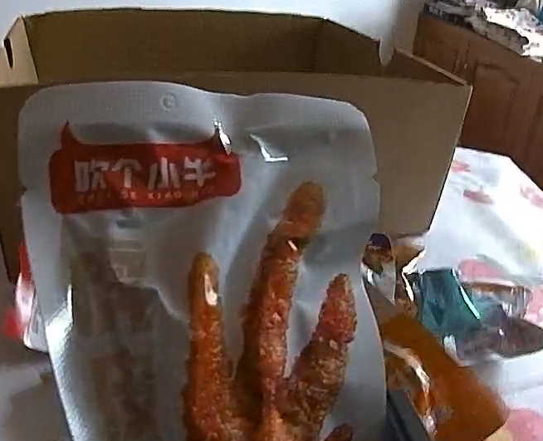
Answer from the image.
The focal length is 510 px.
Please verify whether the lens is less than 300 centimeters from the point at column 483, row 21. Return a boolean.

True

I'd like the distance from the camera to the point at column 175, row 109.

Somewhere near 9.9 centimeters.

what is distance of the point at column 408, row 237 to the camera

It's about 38.9 centimeters away.

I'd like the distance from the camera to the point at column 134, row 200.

Roughly 9.4 centimeters from the viewpoint.

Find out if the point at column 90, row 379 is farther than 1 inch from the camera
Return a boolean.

True

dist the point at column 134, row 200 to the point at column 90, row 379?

roughly 3.4 centimeters

